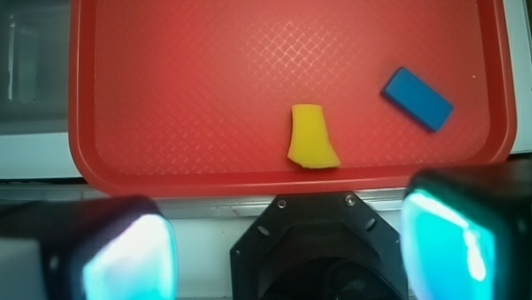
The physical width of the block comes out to 3.4 centimeters.
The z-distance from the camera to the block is 30.2 centimeters.
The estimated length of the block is 6.8 centimeters.
